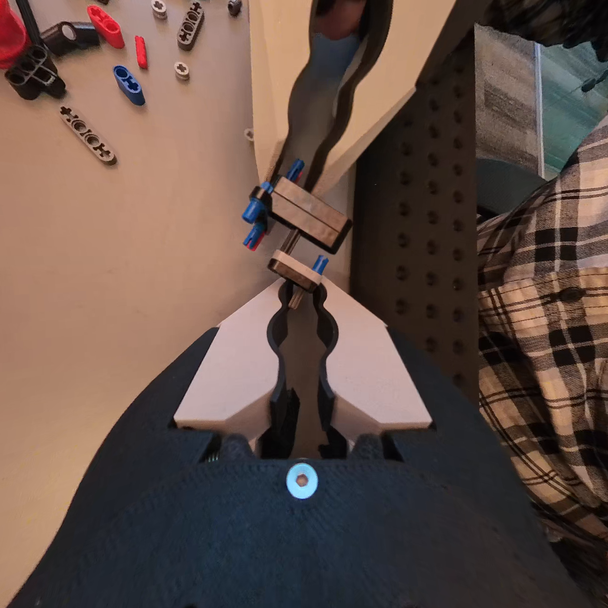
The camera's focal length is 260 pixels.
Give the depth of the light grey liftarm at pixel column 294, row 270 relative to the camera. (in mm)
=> I'd say 108 millimeters.
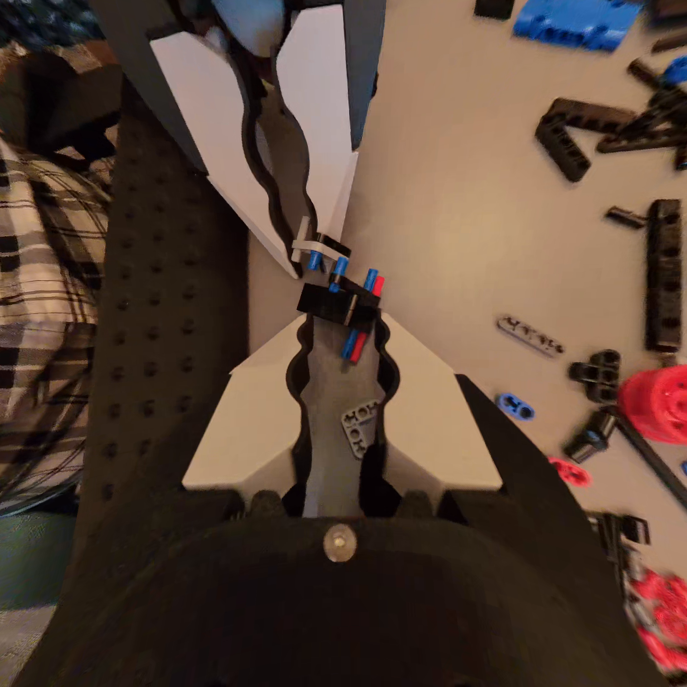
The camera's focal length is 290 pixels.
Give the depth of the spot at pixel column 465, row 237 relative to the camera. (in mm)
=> I'd say 157 millimeters.
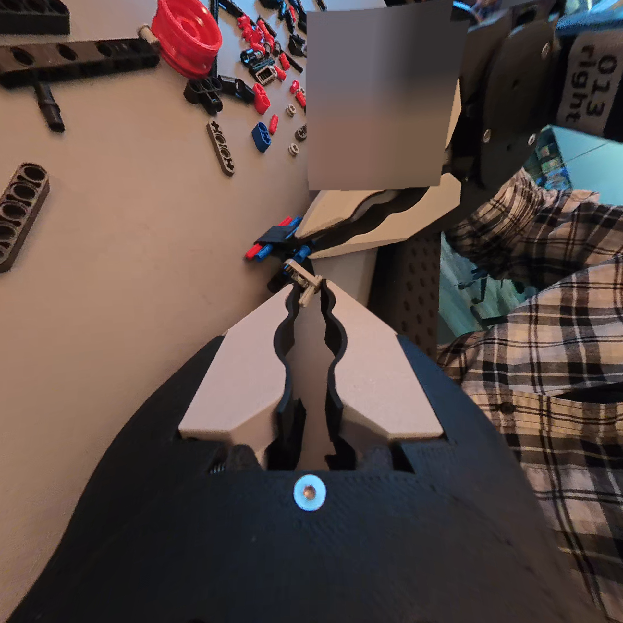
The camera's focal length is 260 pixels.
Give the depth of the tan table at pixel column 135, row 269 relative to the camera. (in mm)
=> I'd say 112 millimeters.
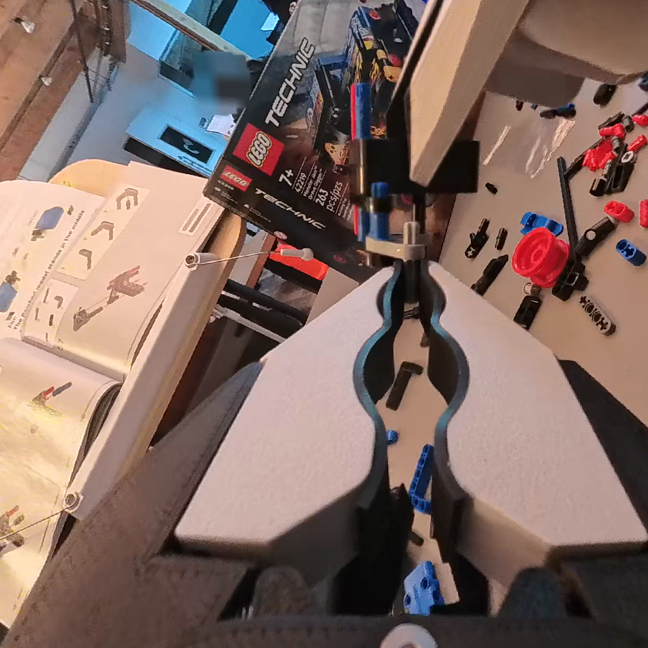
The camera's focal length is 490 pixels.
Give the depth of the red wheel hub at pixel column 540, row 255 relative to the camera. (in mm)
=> I'd say 269 millimeters.
